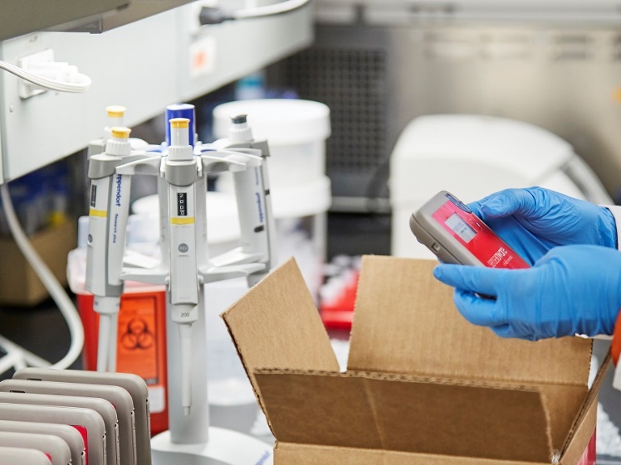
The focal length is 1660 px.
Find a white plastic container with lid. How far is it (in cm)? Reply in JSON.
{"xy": [290, 175], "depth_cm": 187.8}
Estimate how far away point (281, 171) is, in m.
1.874
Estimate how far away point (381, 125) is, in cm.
227.9
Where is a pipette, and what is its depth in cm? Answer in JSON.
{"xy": [182, 244], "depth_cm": 131.4}
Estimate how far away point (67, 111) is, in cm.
147.0
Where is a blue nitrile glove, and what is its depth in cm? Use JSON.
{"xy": [546, 293], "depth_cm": 121.0}
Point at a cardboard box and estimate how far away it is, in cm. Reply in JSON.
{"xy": [419, 448], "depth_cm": 118.2}
